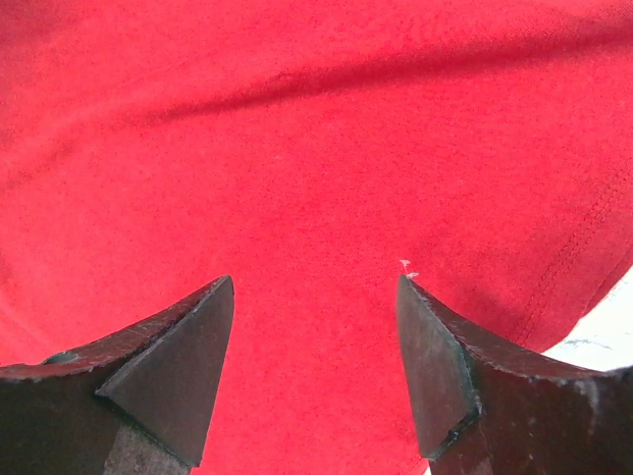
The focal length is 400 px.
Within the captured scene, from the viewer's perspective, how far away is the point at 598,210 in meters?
0.191

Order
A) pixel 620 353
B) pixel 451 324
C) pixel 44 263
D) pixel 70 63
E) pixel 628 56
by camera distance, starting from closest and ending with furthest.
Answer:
pixel 451 324 → pixel 628 56 → pixel 620 353 → pixel 70 63 → pixel 44 263

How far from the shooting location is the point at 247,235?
0.245 metres

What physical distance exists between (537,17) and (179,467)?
218 millimetres

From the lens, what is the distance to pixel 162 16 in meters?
0.235

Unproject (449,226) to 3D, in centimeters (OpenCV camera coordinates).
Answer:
(7.1, -0.6, 21.2)

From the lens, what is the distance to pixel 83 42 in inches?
9.91

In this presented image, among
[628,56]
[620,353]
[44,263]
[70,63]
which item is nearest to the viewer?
[628,56]

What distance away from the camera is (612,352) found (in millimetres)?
202

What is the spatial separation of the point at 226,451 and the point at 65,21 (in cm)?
29.8

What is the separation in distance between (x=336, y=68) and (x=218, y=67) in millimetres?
69

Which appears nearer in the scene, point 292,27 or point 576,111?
point 576,111

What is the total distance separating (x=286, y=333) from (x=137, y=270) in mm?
111

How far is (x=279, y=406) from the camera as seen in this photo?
258 mm

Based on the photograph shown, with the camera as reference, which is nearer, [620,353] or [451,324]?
[451,324]

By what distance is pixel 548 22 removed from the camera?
0.176 m

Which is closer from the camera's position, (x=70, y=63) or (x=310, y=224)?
(x=310, y=224)

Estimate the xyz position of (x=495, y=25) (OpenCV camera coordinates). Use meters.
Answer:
(0.082, -0.097, 0.179)

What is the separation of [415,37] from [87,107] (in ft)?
0.676

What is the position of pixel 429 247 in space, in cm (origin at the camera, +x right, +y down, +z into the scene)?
(6.2, 0.5, 21.6)

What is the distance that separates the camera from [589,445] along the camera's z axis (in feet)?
0.143

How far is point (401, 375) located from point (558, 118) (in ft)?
0.522

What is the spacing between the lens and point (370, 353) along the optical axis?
0.771 ft
